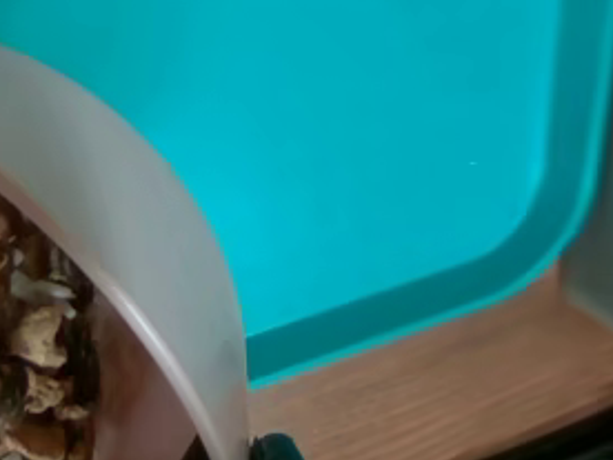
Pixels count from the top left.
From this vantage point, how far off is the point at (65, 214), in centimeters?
around 7.1 centimeters
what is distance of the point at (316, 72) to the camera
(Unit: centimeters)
around 24.4 centimeters
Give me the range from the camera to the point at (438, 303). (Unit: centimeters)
around 31.1 centimeters
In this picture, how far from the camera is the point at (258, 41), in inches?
around 9.0 inches
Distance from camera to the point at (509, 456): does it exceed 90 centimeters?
no
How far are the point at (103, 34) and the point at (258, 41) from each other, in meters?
around 0.050 meters
